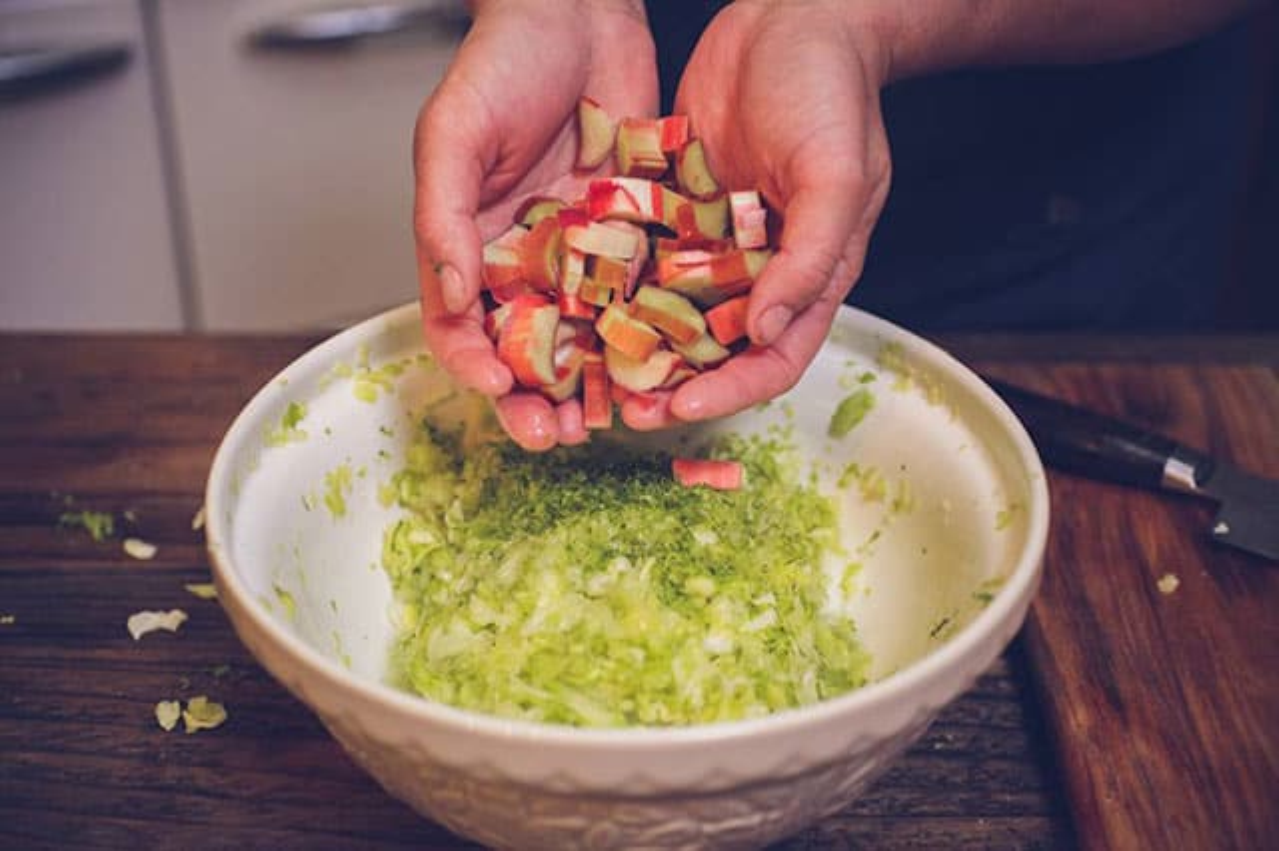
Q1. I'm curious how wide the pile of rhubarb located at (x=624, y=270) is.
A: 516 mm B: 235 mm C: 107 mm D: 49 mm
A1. C

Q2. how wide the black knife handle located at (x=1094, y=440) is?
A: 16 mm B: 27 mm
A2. B

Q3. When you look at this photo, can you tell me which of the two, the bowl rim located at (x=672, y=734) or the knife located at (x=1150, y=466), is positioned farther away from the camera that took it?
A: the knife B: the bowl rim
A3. A

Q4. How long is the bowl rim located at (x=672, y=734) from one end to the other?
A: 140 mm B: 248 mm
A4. B

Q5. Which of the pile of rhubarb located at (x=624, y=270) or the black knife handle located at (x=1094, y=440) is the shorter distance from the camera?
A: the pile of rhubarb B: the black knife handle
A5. A

